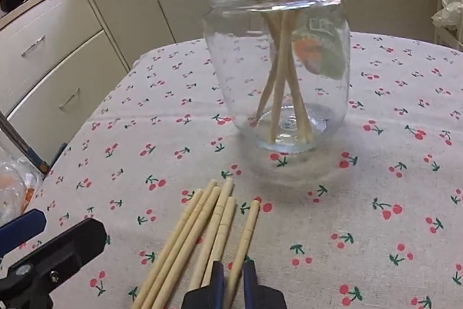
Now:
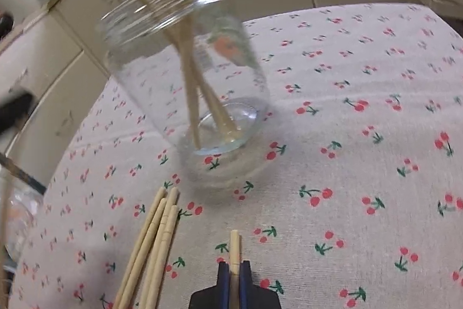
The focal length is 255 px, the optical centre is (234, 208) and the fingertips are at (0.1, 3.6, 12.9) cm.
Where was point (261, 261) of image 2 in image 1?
[340, 267]
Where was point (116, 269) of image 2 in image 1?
[156, 260]
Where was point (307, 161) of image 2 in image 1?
[377, 175]
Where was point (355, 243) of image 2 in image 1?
[422, 256]
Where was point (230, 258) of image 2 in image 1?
[306, 260]
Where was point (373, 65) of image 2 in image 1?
[425, 99]
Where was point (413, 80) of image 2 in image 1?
[459, 120]
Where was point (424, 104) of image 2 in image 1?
out of view
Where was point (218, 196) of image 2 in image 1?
[289, 194]
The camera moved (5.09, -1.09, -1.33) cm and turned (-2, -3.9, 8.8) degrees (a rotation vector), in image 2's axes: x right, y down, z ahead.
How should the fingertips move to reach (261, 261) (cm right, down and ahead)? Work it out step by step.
Match in image 1: (340, 267)
Lens distortion: noticeable, but triangulation still works here
Without the rotation = (340, 267) rotated by (2, 3.9, -8.8) degrees = (368, 241)
Shift in x = 368 − 261 = 107 px
Pixels from centre = 368 − 234 = 134 px
Depth = (focal length × move right − pixels from centre × move ahead) ÷ shift = (255 × 5.09 − 134 × (-1.33)) ÷ 107 = (1297.95 − (-178.22)) ÷ 107 = 1476.17 ÷ 107 = 13.8 cm
Right of the camera = (x − centre x) × depth ÷ focal length = (261 − 234) × 13.8 ÷ 255 = 1.5 cm
Down from the camera = (y − centre y) × depth ÷ focal length = (261 − 208) × 13.8 ÷ 255 = 2.9 cm
Offset = (right, down, depth) − fingertips = (1.5, 2.9, 13.8) − (0.1, 3.6, 12.9) = (1.4, -0.7, 0.9) cm
Is that point where the fingertips would close? maybe
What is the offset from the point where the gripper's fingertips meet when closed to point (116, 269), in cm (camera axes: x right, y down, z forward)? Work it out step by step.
Match in image 1: (156, 260)
Lens distortion: too large to triangulate
Depth ≈ 16.2 cm
Right of the camera ≈ -8.3 cm
Down from the camera ≈ 4.3 cm
Offset = (right, down, depth) − fingertips = (-8.3, 4.3, 16.2) − (0.1, 3.6, 12.9) = (-8.4, 0.7, 3.3) cm
Is that point where the fingertips would close? no
